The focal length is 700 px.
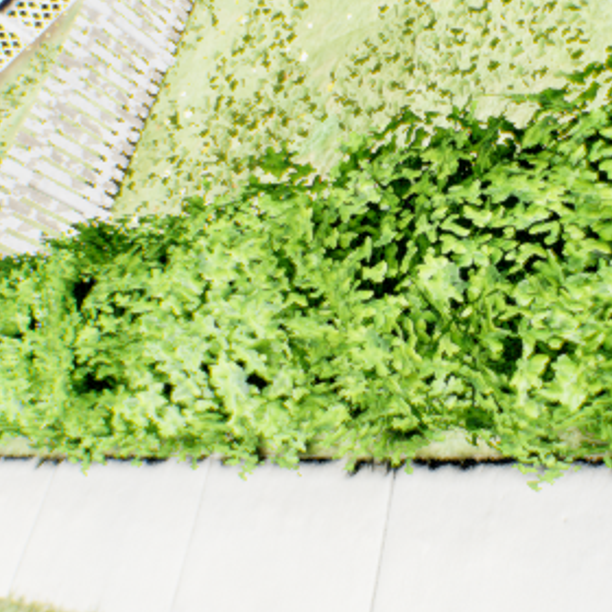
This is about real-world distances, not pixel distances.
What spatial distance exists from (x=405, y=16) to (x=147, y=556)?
5.11m

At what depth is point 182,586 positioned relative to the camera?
531 cm

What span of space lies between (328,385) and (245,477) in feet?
5.50

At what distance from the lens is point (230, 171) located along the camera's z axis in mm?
7480

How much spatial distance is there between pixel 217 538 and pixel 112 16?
6940 millimetres

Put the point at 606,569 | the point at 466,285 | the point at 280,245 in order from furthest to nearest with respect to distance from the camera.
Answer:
the point at 606,569
the point at 280,245
the point at 466,285

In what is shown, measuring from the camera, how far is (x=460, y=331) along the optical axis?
2388mm

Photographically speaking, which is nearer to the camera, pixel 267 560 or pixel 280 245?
pixel 280 245

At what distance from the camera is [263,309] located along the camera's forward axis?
3.22m

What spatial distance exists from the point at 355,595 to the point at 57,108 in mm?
6770

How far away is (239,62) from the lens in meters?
8.51

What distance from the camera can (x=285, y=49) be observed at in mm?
7858

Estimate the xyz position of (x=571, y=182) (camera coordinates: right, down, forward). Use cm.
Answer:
(91, -42, 223)

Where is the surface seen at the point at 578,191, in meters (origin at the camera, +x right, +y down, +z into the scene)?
(0.93, -0.39, 2.21)

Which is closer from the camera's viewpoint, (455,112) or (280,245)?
(455,112)

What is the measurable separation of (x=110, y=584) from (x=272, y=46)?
5.59 m

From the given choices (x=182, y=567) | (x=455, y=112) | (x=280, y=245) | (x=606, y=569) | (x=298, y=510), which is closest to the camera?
(x=455, y=112)

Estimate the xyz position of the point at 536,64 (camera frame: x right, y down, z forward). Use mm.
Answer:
(1764, -1853, 4962)

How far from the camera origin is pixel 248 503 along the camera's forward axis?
517cm

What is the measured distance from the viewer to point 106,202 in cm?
900

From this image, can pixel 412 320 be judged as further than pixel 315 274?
No

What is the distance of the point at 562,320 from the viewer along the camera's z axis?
6.82ft

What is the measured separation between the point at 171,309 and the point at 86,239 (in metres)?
1.29
